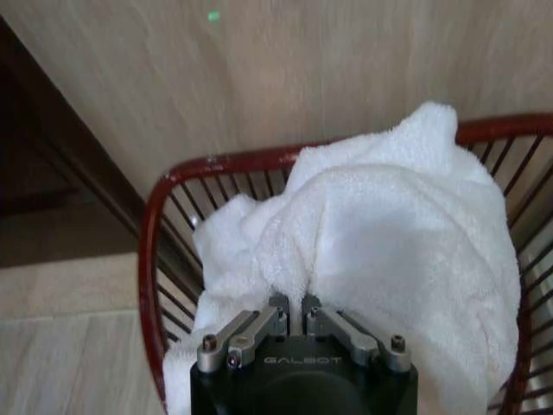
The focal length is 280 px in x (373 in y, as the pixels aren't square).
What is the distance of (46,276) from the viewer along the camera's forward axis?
745 mm

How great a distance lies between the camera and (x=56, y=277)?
0.74 meters

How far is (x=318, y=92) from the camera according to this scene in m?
0.26

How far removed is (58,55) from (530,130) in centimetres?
42.4

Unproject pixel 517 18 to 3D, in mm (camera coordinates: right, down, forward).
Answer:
(184, -112, 215)

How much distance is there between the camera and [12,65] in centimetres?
22.8

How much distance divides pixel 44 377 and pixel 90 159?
1.957 feet

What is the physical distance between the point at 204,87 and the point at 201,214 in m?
0.12

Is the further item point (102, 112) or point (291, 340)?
point (102, 112)

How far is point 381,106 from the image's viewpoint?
26.9cm

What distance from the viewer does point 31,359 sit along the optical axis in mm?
676

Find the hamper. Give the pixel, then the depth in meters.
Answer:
[155, 225], 0.278 meters

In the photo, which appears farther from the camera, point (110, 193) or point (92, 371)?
point (92, 371)

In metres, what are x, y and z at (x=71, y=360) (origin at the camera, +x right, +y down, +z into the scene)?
(-0.496, 0.265, 0.657)

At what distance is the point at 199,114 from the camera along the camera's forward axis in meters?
0.28

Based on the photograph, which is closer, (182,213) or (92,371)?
(182,213)

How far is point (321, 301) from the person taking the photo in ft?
0.67

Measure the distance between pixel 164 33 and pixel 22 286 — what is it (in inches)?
33.24
